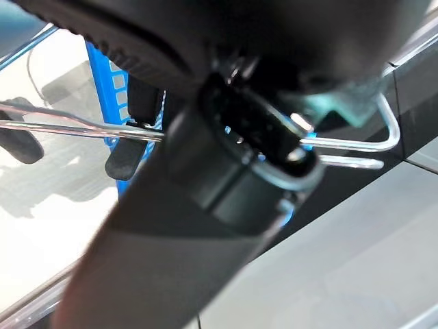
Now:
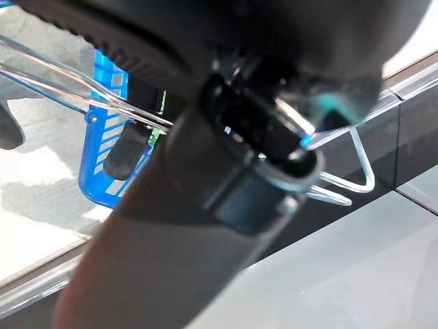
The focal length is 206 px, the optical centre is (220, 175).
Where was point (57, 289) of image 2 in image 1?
hidden
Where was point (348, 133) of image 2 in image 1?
hidden
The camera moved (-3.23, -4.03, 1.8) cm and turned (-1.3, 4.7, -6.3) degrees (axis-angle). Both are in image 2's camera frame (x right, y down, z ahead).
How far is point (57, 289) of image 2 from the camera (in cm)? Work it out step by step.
In image 1: hidden, so can't triangulate
Depth ≈ 45.6 cm
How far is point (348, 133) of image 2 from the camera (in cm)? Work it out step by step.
In image 1: hidden, so can't triangulate
Depth ≈ 43.9 cm
